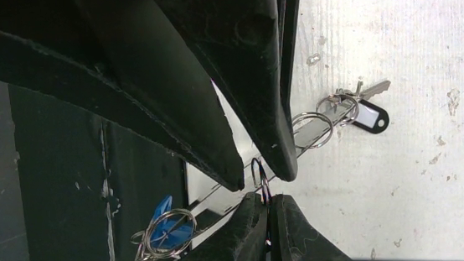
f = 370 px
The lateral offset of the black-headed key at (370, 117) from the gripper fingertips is 8 cm to the right.
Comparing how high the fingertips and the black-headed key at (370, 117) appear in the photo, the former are lower.
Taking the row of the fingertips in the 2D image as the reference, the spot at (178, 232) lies below it.
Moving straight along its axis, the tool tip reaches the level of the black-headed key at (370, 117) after 14 cm.
